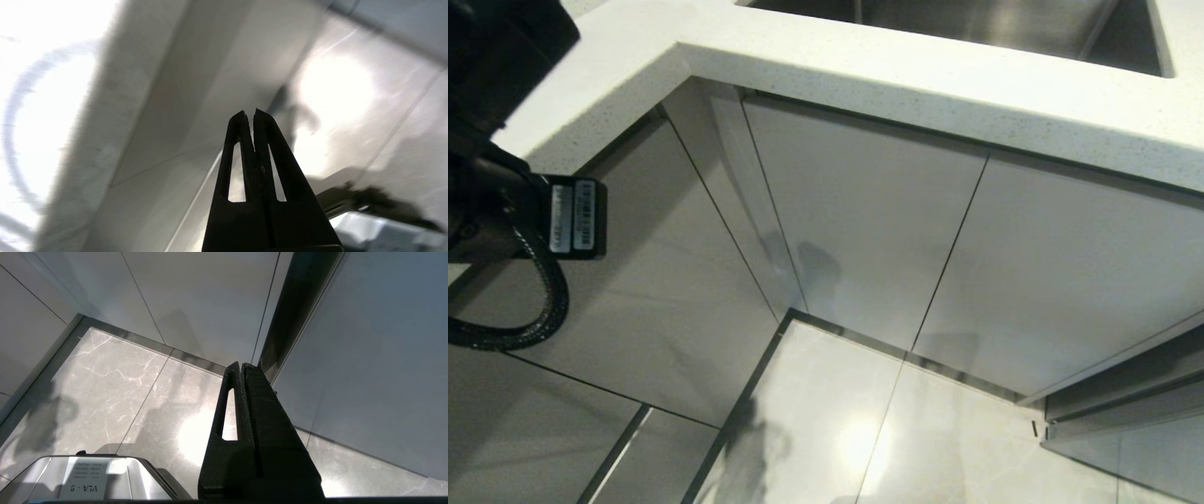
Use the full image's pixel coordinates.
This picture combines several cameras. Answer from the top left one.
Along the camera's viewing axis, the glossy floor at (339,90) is eighty-nine centimetres out.
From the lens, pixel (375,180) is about eighty-eight centimetres away.
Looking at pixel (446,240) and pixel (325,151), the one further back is pixel (325,151).
